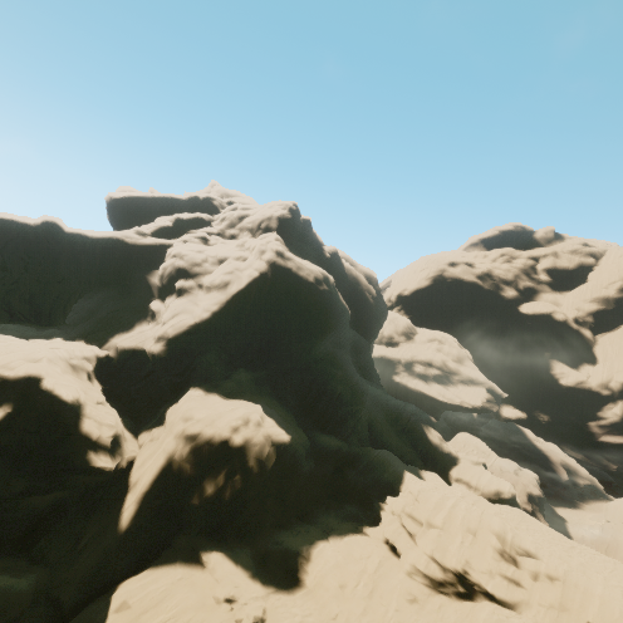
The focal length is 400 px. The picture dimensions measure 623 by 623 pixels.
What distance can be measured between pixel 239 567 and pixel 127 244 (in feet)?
115

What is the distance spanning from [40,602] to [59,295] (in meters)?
31.8

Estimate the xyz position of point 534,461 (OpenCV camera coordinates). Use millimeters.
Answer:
(42592, 28926, 81616)

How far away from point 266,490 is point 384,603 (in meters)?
9.58

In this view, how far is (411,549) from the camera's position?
24793mm

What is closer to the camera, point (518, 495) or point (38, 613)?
point (38, 613)

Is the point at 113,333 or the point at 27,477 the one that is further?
the point at 113,333

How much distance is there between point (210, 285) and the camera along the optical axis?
40.5 m

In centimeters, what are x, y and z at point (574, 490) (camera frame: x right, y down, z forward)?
(4878, 3344, 7979)

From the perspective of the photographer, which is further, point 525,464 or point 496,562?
point 525,464

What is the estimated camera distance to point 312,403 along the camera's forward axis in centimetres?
4039

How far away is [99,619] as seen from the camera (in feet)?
61.6

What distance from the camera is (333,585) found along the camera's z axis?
22760mm

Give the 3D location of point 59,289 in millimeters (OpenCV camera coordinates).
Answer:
(-28800, -2494, 43687)

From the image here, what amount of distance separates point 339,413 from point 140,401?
1839cm

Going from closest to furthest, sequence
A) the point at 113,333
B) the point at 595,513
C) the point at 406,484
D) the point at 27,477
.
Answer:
the point at 27,477 → the point at 406,484 → the point at 113,333 → the point at 595,513

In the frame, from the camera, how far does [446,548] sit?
979 inches

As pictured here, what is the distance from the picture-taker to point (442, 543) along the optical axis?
25.2 m

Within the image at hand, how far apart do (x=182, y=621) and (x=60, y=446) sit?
461 inches

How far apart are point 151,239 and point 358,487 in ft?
116

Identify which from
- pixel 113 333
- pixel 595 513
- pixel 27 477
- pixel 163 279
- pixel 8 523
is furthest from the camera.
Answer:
pixel 595 513

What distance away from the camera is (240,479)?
2570cm

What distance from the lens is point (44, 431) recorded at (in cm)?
2292
